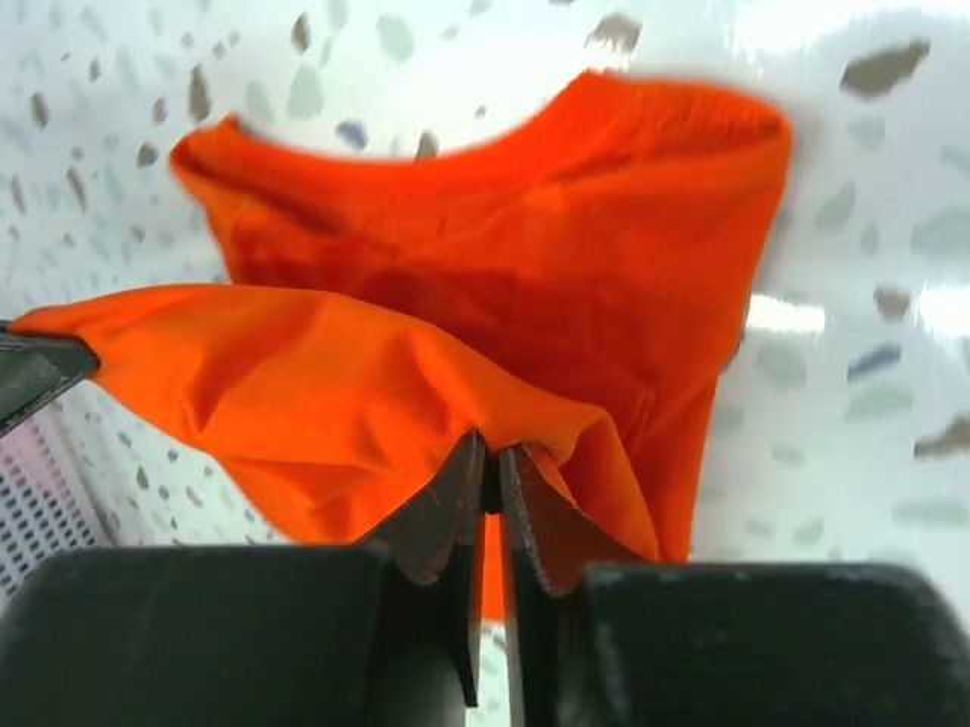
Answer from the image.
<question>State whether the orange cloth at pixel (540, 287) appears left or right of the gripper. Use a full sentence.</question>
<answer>To center on the orange cloth, the arm must translate right.</answer>
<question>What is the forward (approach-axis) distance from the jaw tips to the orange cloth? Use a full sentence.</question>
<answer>The approach-axis offset between the TCP and the orange cloth is 0.086 m.</answer>
